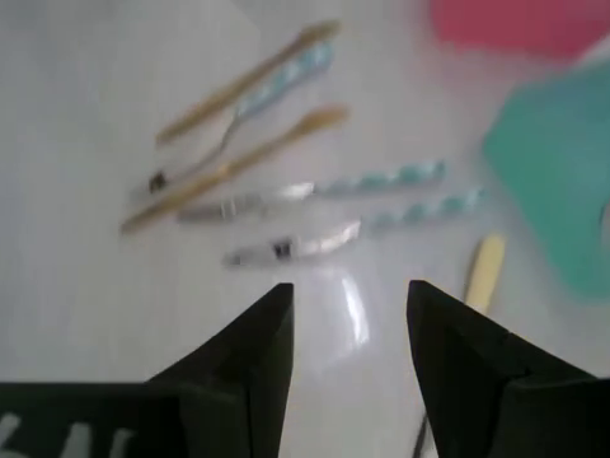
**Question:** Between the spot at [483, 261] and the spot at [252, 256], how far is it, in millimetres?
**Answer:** 195 millimetres.

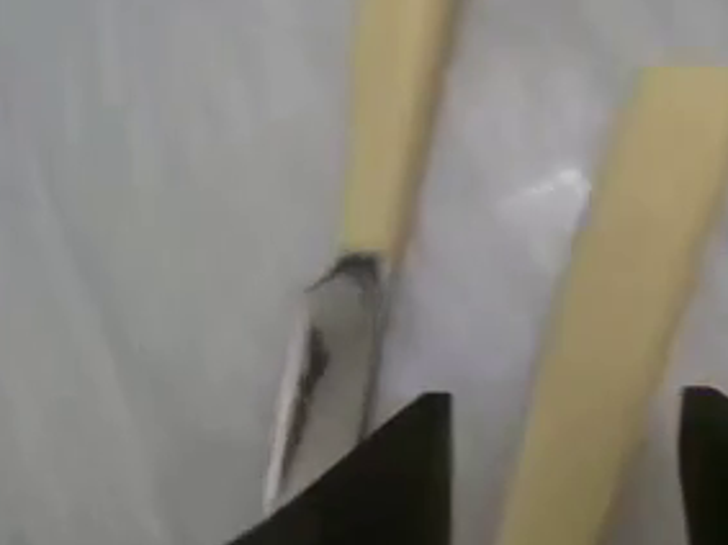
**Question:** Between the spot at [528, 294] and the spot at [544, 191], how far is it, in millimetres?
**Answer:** 19 millimetres.

